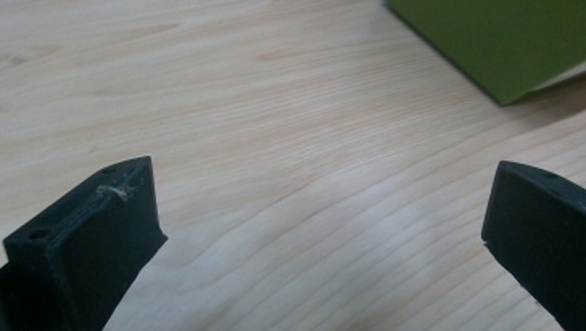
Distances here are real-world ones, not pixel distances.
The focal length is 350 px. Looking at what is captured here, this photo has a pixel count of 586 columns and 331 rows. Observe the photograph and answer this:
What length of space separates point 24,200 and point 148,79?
0.280ft

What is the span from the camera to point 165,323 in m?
0.117

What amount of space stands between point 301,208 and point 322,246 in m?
0.019

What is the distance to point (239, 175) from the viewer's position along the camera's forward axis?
155 millimetres

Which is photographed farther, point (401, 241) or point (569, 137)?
point (569, 137)

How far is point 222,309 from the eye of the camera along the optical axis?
12.1cm

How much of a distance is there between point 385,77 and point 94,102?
0.159 meters

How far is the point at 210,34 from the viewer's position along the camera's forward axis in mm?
221

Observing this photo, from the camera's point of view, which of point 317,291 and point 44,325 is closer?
point 44,325

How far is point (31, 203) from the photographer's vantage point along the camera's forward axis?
0.142 meters

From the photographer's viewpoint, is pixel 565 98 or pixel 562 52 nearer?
pixel 562 52

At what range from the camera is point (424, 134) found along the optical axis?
0.175 meters

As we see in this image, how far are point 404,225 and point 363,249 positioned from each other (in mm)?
21

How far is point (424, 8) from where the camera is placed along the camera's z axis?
21.4 centimetres

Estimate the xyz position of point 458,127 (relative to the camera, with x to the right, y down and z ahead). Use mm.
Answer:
(84, -19, 179)

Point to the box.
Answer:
(511,24)

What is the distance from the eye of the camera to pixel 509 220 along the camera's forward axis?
7.2 centimetres

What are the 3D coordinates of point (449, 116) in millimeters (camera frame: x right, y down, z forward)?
(82, -26, 183)
